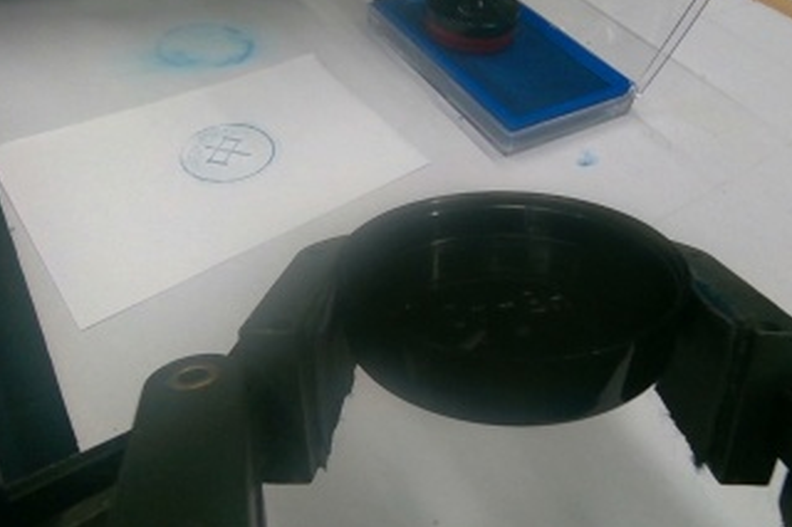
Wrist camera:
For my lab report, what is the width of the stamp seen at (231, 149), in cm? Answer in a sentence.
The span of the stamp seen at (231, 149) from edge to edge is 3.8 cm.
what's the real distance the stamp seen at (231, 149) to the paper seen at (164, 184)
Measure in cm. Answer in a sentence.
Measured in 3D, the distance from the stamp seen at (231, 149) to the paper seen at (164, 184) is 3.2 cm.
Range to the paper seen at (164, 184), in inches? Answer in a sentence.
The distance between the lens and the paper seen at (164, 184) is 8.6 in.
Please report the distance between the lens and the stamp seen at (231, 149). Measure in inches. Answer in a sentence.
The camera is separated from the stamp seen at (231, 149) by 9.3 in.
